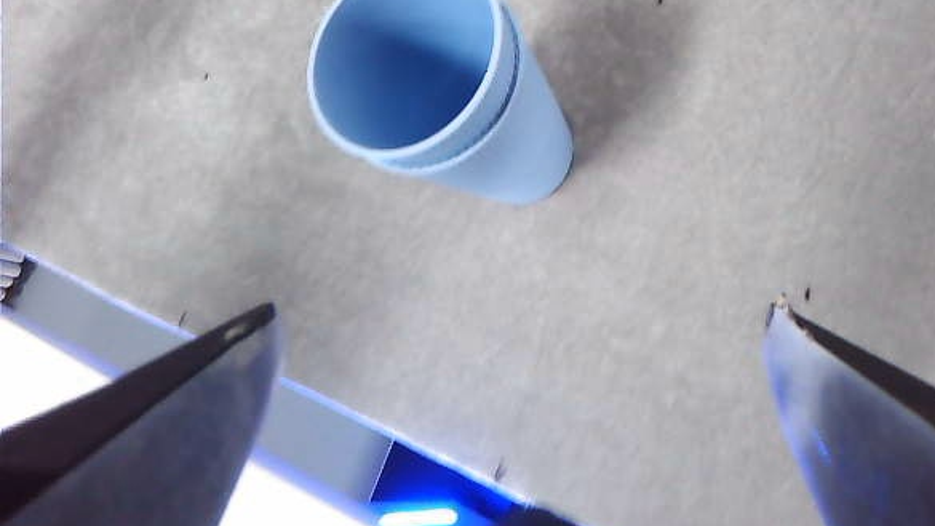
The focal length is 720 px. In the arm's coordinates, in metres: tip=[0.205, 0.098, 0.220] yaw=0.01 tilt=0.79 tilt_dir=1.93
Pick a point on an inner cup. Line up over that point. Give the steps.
Inner cup: at (403, 50)
Where the gripper would land: (673, 401)
Error right in the image ≈ -0.095 m
Error up in the image ≈ 0.140 m
Image right, in the arm's axes = (cos(yaw), sin(yaw)) = (cos(0.01), sin(0.01)) = (1.000, 0.010)
Image up, in the arm's axes = (-sin(yaw), cos(yaw)) = (-0.010, 1.000)
Move = error right * image right + error up * image up = -0.095 * (1.000, 0.010) + 0.140 * (-0.010, 1.000) = (-0.096, 0.139) m
Goal = tip + move = (0.205, 0.098) + (-0.096, 0.139) = (0.109, 0.237) m
Length of the move = sqrt((-0.096)^2 + 0.139^2) = 0.169 m
Lined up to begin with (within 0.02 m)? 0.169 >= 0.02, so no
